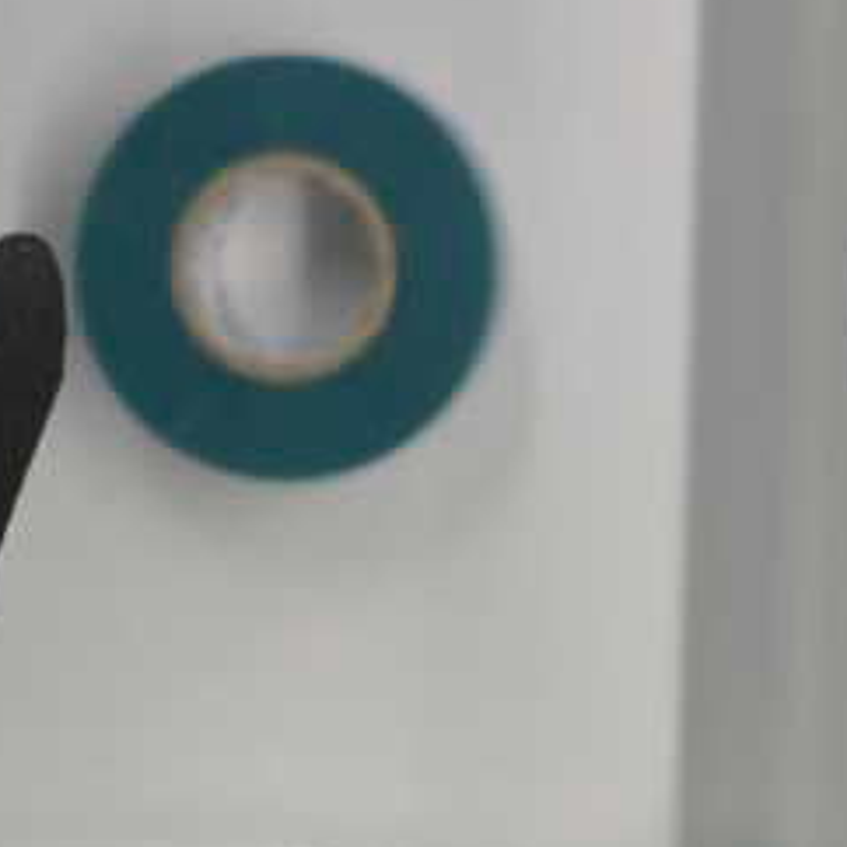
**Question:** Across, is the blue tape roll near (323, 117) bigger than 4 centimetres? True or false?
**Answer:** true

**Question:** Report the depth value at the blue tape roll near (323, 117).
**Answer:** 36.7 centimetres

